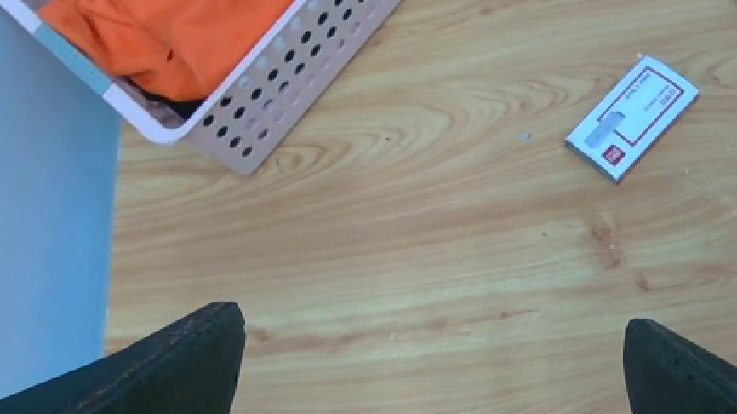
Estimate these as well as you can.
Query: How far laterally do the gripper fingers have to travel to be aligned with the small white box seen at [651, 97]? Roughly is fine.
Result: 12 centimeters to the right
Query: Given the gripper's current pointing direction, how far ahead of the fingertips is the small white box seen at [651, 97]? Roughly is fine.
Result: 22 centimeters
